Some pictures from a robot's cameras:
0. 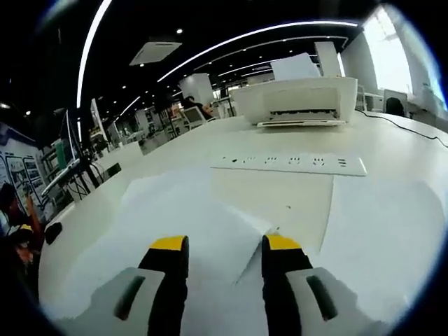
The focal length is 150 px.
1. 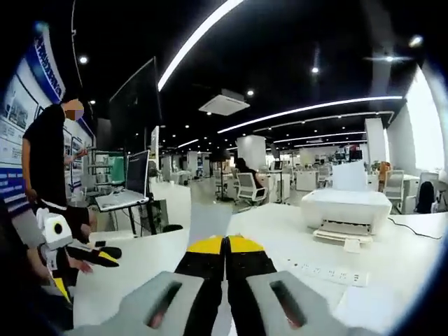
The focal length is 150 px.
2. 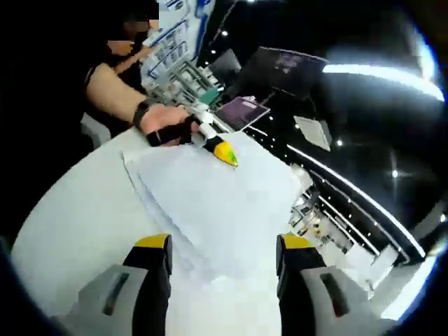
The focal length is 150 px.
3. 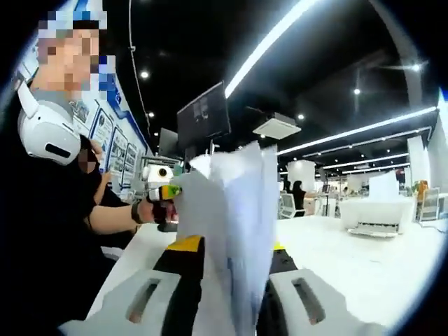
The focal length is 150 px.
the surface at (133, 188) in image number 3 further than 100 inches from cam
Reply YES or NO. YES
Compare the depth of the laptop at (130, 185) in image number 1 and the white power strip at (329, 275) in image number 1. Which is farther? laptop
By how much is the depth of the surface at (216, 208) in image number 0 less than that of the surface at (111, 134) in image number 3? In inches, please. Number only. 75.0
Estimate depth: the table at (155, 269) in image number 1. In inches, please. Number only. 12.7
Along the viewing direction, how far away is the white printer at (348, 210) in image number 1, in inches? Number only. 16.2
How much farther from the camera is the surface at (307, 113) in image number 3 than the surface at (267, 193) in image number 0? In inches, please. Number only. 111.1
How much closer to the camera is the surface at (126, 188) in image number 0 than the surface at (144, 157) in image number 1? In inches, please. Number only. 14.3
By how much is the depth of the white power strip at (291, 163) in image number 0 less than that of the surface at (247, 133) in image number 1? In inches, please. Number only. 215.9
